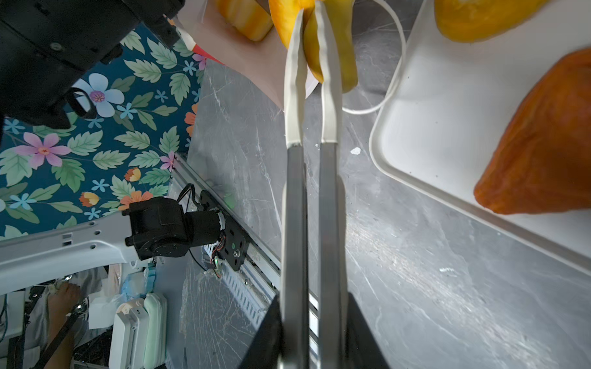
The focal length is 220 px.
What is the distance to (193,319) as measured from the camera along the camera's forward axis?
1.767 ft

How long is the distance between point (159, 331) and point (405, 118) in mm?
769

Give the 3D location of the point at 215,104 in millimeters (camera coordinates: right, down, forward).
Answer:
(-180, -173, 515)

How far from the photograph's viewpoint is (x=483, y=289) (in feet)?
0.579

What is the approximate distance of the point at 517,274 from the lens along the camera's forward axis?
16.2 cm

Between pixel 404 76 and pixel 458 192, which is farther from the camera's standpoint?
pixel 404 76

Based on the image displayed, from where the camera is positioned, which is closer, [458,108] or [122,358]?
[458,108]

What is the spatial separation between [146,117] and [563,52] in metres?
0.743

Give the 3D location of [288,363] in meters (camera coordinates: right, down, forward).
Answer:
(-0.002, 0.050, 0.066)

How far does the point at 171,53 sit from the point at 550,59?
70.2 cm

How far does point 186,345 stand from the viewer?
22.08 inches

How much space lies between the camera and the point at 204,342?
0.494m

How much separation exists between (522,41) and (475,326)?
226 mm

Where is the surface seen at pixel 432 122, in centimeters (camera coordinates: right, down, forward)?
(13.4, -5.7, 20.3)

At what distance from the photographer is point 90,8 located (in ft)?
0.495

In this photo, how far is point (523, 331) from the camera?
0.159 meters

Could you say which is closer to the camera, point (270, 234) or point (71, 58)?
point (71, 58)

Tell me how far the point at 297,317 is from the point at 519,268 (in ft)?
0.657

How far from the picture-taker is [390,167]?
0.753ft

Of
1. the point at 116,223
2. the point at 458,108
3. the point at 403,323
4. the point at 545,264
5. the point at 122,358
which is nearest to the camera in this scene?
the point at 545,264

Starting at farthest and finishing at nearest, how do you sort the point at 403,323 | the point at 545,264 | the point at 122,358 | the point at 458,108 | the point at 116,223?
1. the point at 122,358
2. the point at 116,223
3. the point at 403,323
4. the point at 458,108
5. the point at 545,264

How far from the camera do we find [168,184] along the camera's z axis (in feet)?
2.289

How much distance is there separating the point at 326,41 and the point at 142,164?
0.691 metres
